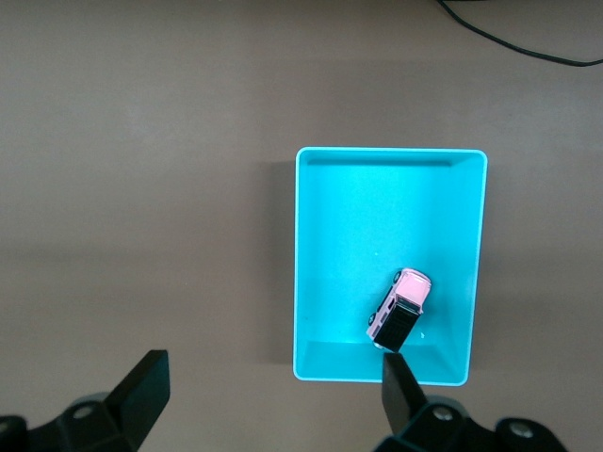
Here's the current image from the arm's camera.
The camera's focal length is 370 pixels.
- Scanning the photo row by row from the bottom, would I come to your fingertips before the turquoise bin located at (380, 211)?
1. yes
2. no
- 1
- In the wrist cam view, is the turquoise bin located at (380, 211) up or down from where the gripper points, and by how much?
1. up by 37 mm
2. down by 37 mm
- 1
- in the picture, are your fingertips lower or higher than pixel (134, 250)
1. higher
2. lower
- 2
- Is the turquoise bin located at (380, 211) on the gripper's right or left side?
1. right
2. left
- 1
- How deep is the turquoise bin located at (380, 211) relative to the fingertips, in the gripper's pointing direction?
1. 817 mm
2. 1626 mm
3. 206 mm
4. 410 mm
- 4
